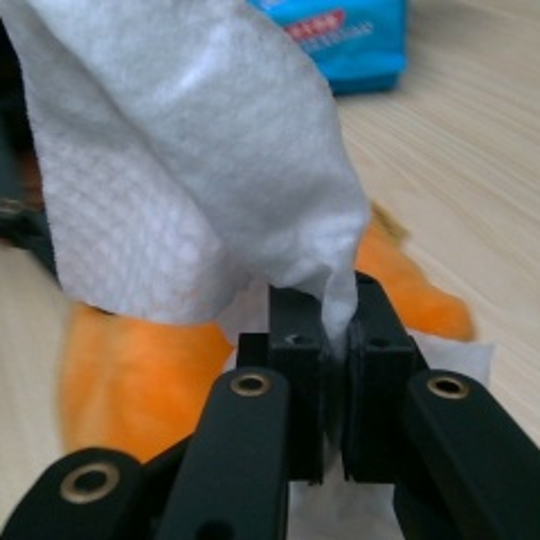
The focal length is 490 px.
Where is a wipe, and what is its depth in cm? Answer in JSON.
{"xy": [203, 196], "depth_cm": 8.2}
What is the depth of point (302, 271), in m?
0.089
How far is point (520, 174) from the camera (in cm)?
28.1
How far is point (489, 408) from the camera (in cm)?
6.4
